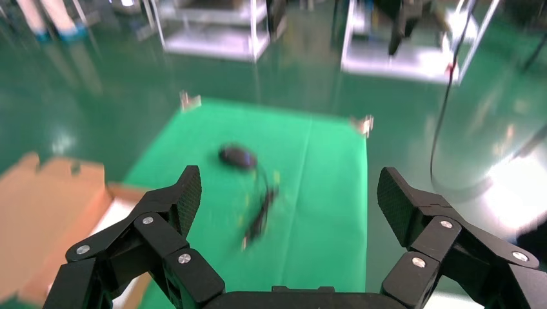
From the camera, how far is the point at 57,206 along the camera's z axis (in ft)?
1.955

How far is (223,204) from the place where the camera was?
62.6 cm

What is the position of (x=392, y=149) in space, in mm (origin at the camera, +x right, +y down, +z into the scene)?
(802, -60, 1903)

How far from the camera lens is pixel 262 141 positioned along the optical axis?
30.44 inches

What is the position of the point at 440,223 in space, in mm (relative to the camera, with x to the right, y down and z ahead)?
(62, 24, 103)

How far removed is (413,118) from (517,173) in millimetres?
730

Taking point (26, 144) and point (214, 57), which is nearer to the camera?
point (26, 144)

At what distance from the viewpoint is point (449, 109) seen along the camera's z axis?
85.79 inches

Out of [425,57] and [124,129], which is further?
[425,57]

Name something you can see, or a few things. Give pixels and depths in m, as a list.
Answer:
- mouse (237, 156): 0.689 m
- box lid (45, 200): 0.608 m

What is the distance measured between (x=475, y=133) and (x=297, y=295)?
2389 millimetres

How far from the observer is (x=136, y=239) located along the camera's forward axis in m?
0.104

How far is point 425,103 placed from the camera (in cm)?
228.0

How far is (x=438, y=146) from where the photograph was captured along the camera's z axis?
1890 mm

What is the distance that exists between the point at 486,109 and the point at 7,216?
279.1cm

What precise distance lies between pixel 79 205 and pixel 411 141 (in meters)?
1.948

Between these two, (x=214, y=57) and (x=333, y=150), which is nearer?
(x=333, y=150)

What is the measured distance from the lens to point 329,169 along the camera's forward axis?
703mm
